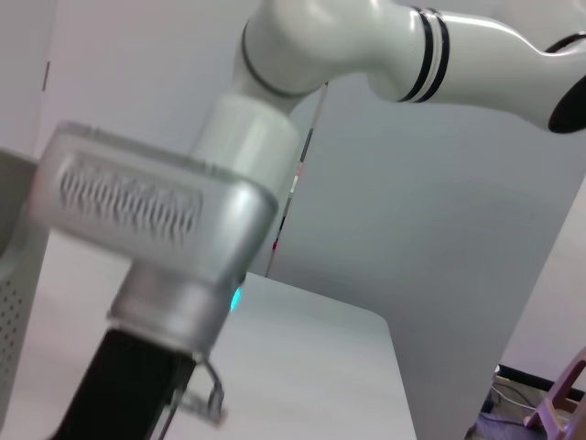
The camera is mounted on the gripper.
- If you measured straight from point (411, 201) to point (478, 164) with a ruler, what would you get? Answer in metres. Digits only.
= 0.107
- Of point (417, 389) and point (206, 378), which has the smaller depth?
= point (206, 378)
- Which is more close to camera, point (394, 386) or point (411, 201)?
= point (394, 386)
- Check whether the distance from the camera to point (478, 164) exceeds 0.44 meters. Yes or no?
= Yes.
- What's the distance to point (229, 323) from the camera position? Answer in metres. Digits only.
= 0.658
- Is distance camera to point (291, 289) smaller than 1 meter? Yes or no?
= Yes.
